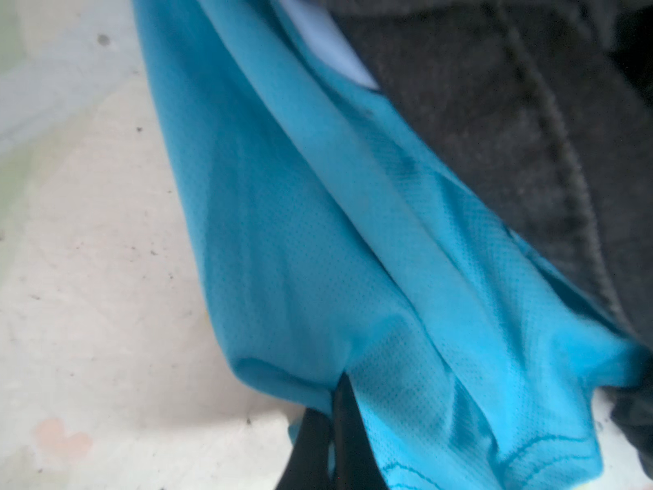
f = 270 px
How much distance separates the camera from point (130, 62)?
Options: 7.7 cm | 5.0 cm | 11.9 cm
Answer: 7.7 cm
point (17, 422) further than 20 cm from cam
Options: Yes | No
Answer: No
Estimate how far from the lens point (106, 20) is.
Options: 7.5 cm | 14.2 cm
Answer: 7.5 cm
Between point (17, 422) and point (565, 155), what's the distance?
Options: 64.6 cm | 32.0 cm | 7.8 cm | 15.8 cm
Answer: 15.8 cm
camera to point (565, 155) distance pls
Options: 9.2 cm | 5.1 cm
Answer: 5.1 cm
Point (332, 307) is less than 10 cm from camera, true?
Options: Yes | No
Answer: Yes
